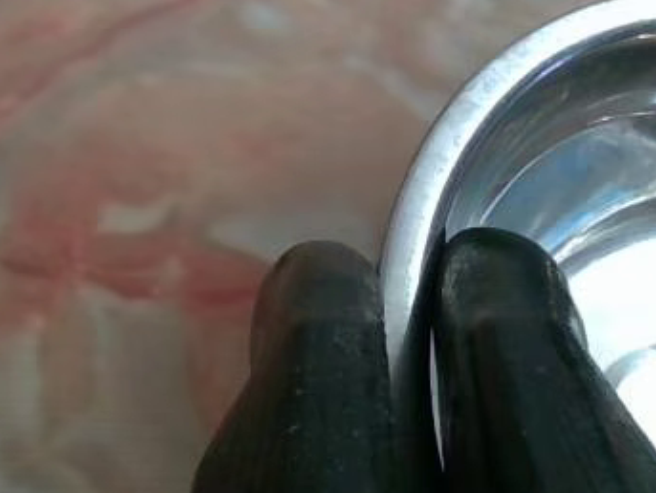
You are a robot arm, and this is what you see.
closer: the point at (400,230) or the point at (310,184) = The point at (400,230)
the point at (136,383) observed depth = 13.9 cm
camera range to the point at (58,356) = 14.0 cm
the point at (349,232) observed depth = 16.2 cm
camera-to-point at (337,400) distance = 6.4 cm
